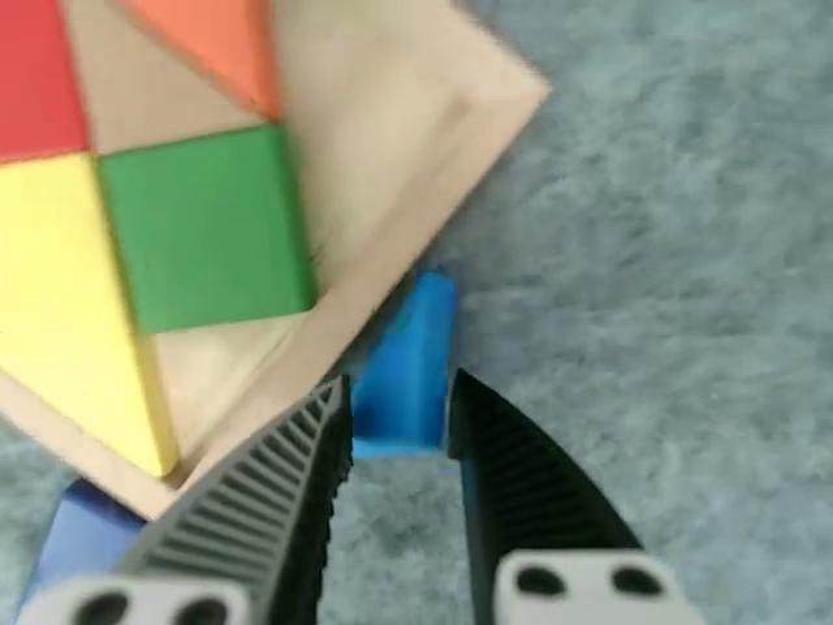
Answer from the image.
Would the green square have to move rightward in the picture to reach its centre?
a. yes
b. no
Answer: a
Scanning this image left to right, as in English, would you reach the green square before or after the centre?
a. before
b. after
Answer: a
